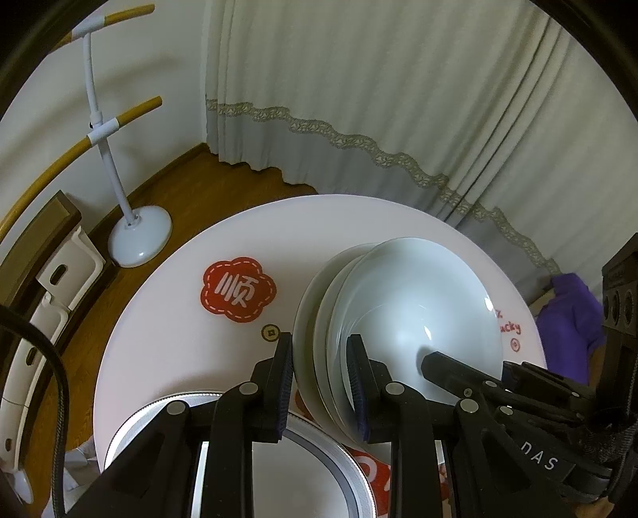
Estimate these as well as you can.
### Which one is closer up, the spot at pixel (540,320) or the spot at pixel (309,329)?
spot at pixel (309,329)

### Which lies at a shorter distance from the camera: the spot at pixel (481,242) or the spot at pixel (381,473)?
spot at pixel (381,473)

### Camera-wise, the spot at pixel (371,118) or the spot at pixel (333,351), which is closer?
spot at pixel (333,351)

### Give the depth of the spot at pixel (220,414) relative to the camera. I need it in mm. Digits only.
66

